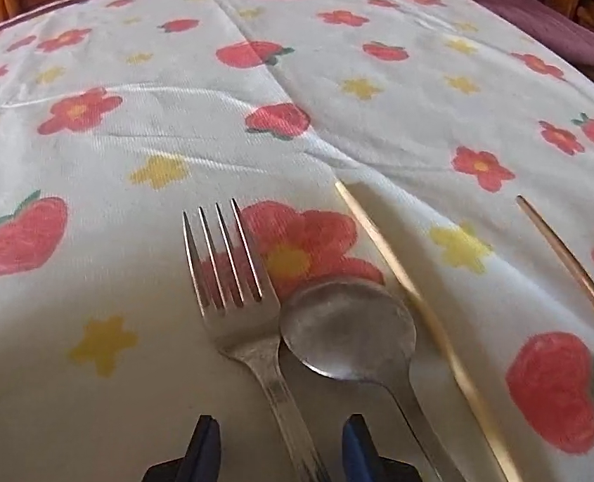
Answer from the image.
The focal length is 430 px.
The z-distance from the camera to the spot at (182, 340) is 14.1 centimeters.
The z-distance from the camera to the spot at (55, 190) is 19.2 centimeters.
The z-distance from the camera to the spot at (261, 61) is 28.2 centimeters.
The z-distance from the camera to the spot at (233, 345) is 14.1 centimeters.
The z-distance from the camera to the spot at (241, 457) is 11.6 centimeters.
